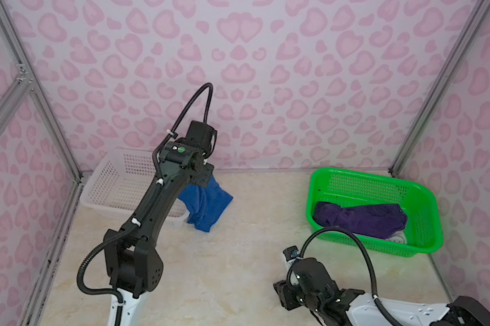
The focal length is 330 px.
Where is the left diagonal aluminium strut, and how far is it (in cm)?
(15, 91), 88.1 cm
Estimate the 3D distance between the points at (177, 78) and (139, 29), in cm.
16.5
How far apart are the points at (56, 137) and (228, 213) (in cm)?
62.7
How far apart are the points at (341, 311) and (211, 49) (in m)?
0.745
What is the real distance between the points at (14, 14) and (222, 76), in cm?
55.9
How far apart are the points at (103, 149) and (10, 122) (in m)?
0.308
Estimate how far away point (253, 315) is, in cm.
90.0
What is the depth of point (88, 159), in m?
1.220
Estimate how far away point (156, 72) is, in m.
0.979
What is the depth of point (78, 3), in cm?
84.1
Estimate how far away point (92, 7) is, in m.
0.846
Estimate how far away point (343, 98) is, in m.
1.039
